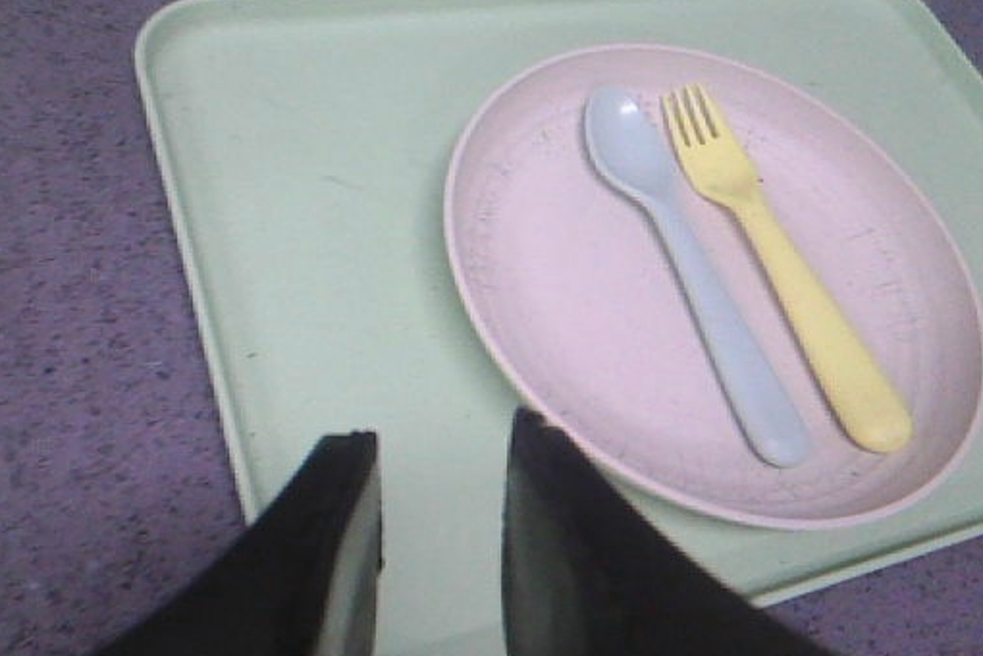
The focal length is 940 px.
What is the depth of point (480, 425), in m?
0.30
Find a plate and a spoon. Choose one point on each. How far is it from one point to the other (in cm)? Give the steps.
Plate: pixel (565, 276), depth ≈ 33.8 cm
Spoon: pixel (629, 155), depth ≈ 36.5 cm
Gap across the image ≈ 5.4 cm
Depth gap = 36.5 - 33.8 = 2.7 cm
Straight-line distance = sqrt(gap across the image^2 + depth gap^2) = sqrt(5.4^2 + 2.7^2) = 6.0 cm
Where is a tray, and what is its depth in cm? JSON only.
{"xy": [309, 110], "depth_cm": 35.7}
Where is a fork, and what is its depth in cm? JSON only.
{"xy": [870, 410], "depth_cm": 32.2}
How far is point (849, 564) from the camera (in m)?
0.30
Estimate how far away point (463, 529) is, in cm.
28.3
